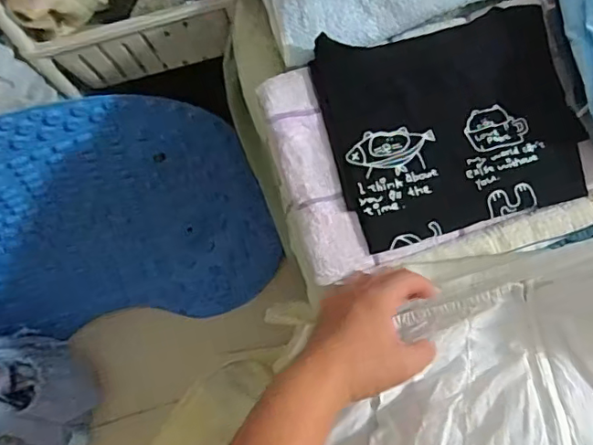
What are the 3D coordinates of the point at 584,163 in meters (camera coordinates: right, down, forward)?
(0.304, -0.063, 0.520)

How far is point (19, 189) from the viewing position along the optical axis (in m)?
0.852

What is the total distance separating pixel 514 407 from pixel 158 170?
68.3 centimetres

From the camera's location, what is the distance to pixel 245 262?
104.1cm

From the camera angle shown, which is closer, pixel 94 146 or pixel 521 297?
pixel 521 297

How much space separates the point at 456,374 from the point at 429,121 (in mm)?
263

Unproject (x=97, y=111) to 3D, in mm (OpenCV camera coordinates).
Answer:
(-251, -148, 798)

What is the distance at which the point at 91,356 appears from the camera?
1024 millimetres

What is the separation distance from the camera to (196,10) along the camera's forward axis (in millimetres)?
735

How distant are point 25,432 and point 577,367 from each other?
0.790 m

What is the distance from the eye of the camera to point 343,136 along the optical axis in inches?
22.22

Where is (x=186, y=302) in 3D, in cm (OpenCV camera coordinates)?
(-18.5, 14.9, 105.4)

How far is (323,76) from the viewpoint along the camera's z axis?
58.7cm

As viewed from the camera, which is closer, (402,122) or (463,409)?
(463,409)

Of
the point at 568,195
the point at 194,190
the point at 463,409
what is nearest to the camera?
the point at 463,409

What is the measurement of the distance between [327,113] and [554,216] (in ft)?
0.848

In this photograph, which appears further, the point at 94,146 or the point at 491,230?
the point at 94,146

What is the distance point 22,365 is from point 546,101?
818mm

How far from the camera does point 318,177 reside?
56.0 cm

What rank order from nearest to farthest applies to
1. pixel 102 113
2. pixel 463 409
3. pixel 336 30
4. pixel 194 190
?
1. pixel 463 409
2. pixel 336 30
3. pixel 102 113
4. pixel 194 190

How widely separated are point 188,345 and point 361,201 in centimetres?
62.2

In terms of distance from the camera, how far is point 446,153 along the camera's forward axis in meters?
0.536

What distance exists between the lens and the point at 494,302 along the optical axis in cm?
43.0
